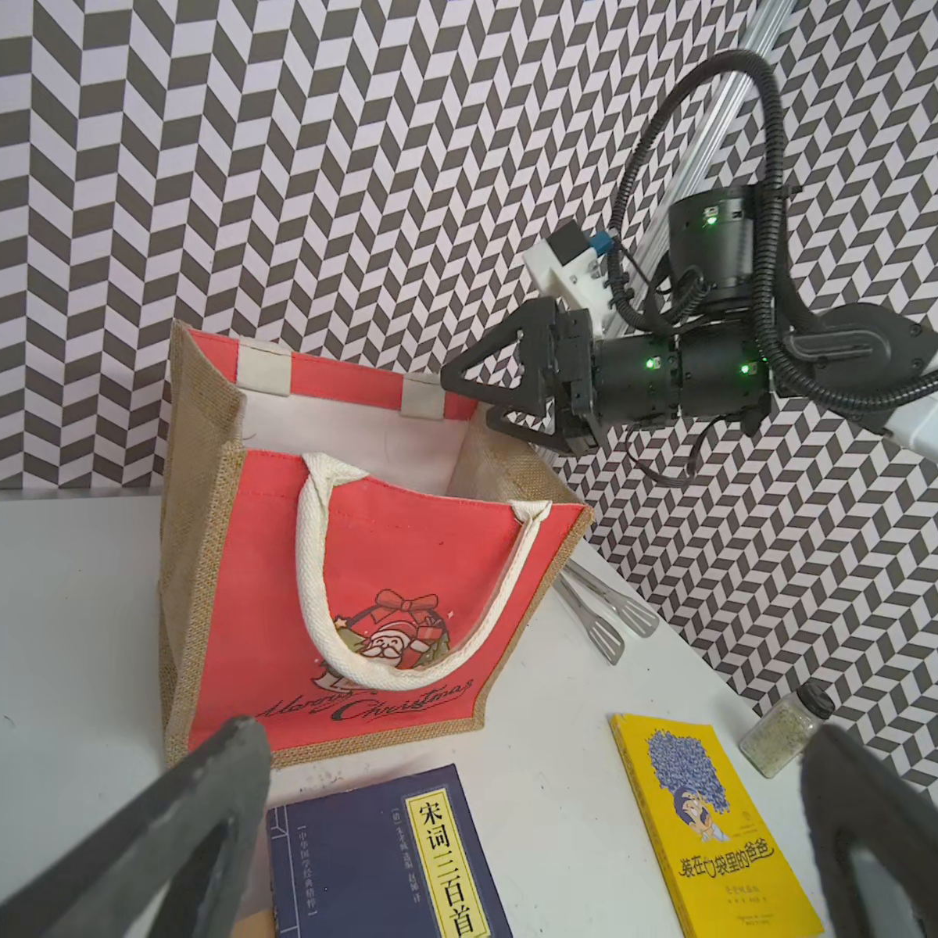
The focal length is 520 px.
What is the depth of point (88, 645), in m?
0.413
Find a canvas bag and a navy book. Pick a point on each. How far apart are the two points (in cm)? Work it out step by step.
Canvas bag: at (377, 493), depth ≈ 29.6 cm
Navy book: at (377, 857), depth ≈ 35.1 cm
Difference across the image ≈ 22.9 cm
Depth difference = 35.1 − 29.6 = 5.5 cm
Straight-line distance = √(difference across the image² + depth difference²) = √(22.9² + 5.5²) = 23.6 cm
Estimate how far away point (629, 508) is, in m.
0.883
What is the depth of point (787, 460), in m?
0.733
